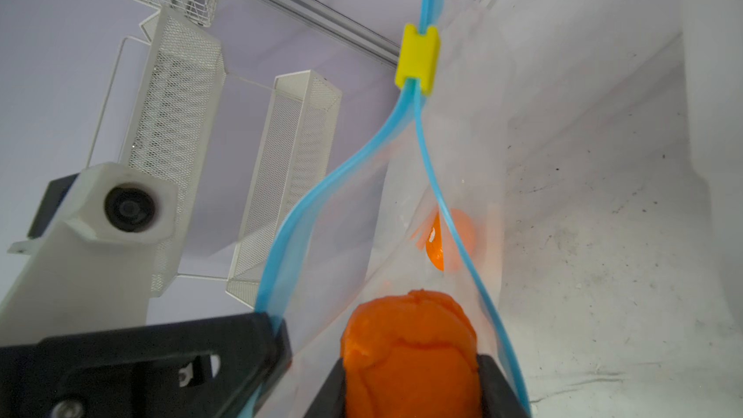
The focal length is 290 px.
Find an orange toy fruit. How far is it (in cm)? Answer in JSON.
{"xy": [413, 403], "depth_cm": 7.3}
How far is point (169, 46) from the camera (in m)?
0.352
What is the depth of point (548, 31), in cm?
29.2
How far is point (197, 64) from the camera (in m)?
0.382
